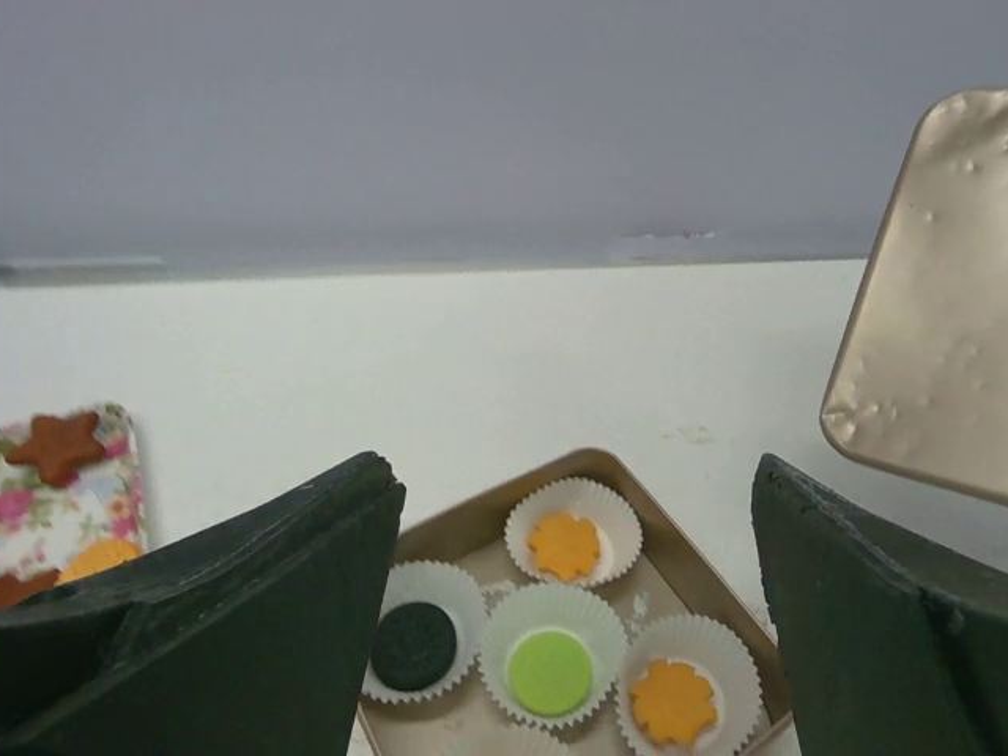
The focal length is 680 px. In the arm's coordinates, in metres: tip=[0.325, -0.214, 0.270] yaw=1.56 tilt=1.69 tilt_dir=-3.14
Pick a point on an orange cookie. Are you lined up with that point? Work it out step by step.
Orange cookie: at (564, 542)
Going straight down, the gripper lands: below the picture
Offset right in the picture ≈ 0.013 m
Offset up in the picture ≈ 0.134 m
Picture right, in the arm's axes = (cos(yaw), sin(yaw)) = (cos(1.56), sin(1.56)) = (0.011, 1.000)
Picture up, in the arm's axes = (-sin(yaw), cos(yaw)) = (-1.000, 0.011)
Move = offset right · picture right + offset up · picture up = 0.013 · (0.011, 1.000) + 0.134 · (-1.000, 0.011) = (-0.134, 0.014) m
Goal = tip + move = (0.325, -0.214) + (-0.134, 0.014) = (0.191, -0.200) m
Distance to move = √((-0.134)² + 0.014²) = 0.135 m
Lined up (within 0.02 m)? 0.135 ≥ 0.02, so no
